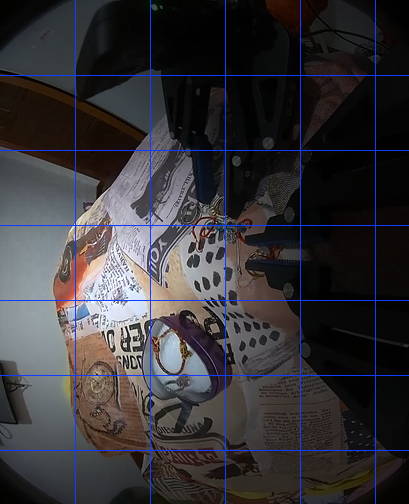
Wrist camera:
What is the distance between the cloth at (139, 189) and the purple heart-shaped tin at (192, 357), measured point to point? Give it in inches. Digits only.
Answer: 10.2
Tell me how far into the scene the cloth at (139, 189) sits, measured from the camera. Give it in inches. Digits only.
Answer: 11.7
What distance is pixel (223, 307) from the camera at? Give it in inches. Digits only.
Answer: 6.0
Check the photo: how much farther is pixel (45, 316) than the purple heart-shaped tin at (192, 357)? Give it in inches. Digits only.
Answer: 30.0
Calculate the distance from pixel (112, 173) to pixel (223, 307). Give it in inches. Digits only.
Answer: 88.3
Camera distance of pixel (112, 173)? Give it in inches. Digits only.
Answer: 75.0
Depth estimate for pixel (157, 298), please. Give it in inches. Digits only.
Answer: 9.3
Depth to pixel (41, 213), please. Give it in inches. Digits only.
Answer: 48.6
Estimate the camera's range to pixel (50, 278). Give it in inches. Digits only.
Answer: 43.2
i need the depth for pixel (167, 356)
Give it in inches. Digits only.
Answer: 7.4
